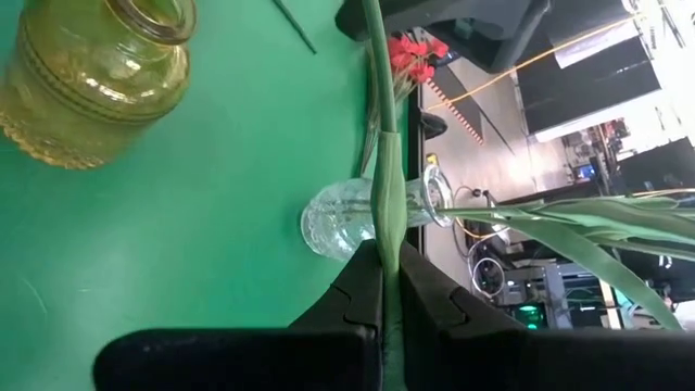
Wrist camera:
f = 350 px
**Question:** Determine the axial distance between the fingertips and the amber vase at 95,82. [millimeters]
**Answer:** 53 mm.

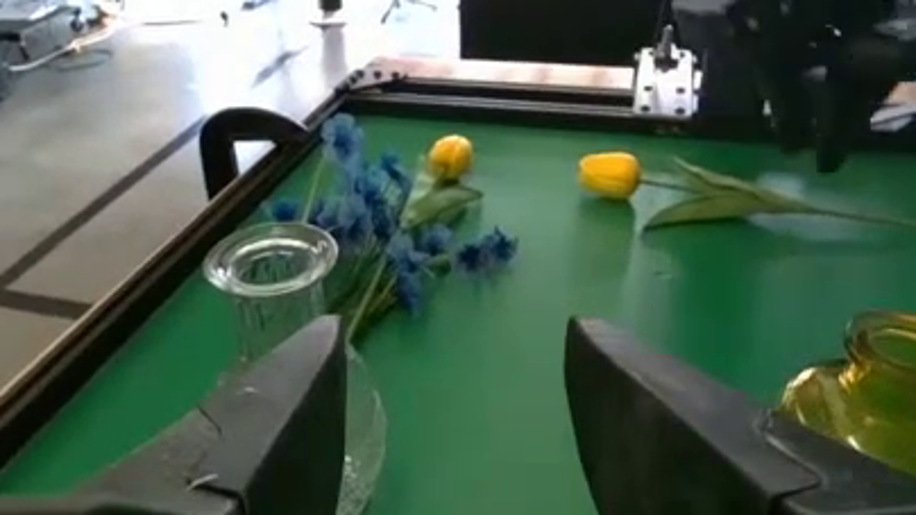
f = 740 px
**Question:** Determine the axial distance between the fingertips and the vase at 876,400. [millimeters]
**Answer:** 101 mm.

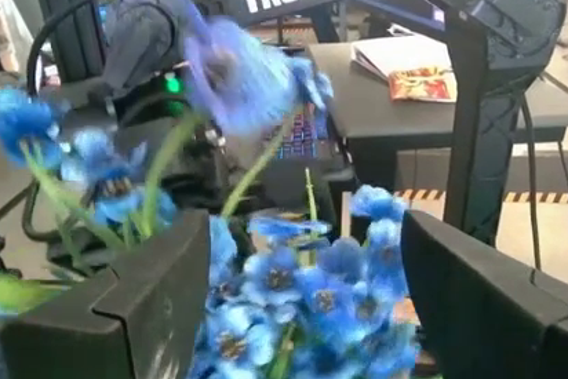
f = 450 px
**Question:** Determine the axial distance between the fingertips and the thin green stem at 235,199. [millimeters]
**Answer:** 159 mm.

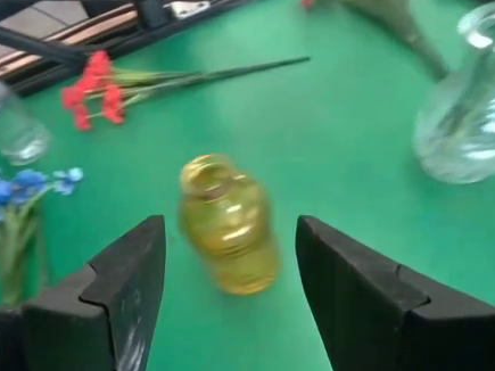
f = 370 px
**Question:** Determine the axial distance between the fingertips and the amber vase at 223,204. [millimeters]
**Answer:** 115 mm.

